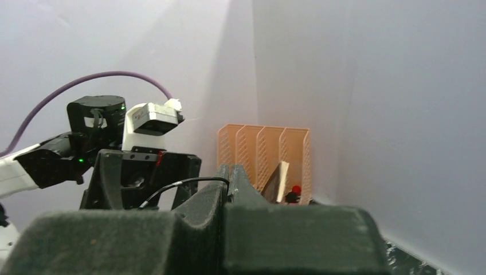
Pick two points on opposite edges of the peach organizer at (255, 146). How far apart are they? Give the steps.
True span ≈ 33.8 cm
Edges: (216, 160), (311, 166)
Span in the image = √((311 − 216)² + (166 − 160)²) = 95 px
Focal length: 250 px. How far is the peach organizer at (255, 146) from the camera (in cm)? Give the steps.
Depth = focal length × true span ÷ span in the image = 250 × 33.8 ÷ 95 = 88.9 cm
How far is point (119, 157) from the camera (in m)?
0.269
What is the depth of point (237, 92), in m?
0.995
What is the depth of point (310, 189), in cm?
90.3
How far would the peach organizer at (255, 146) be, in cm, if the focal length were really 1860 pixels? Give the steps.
Depth = focal length × true span ÷ span in the image = 1860 × 33.8 ÷ 95 = 661.8 cm
